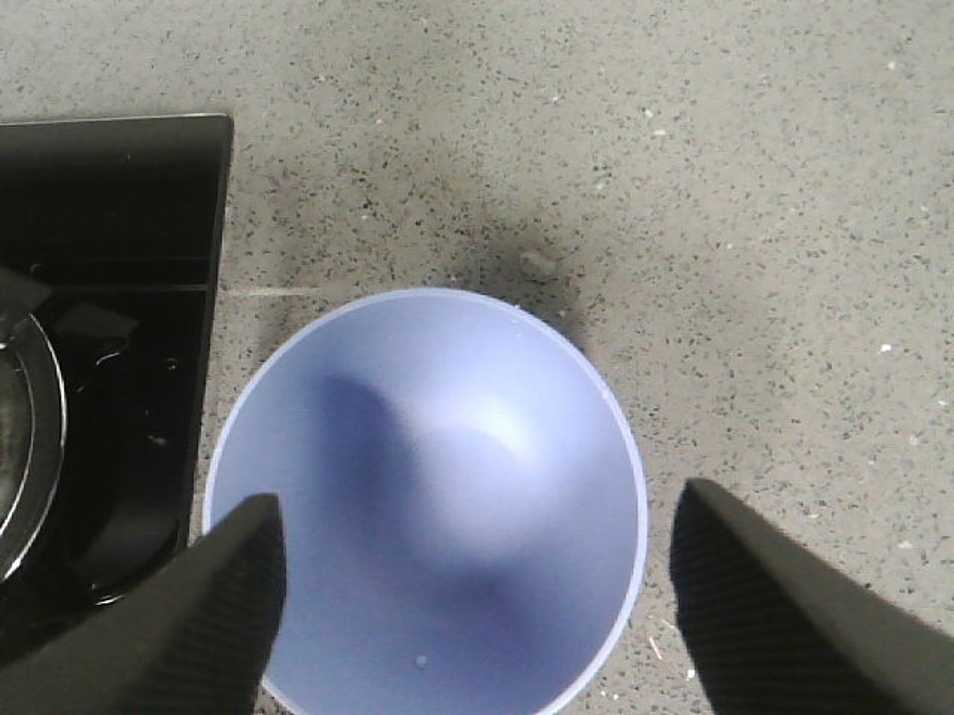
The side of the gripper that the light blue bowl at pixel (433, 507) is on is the left.
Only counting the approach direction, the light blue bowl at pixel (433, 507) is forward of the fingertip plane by 161 millimetres.
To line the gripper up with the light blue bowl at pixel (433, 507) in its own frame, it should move 19 millimetres to the left and 100 millimetres down.
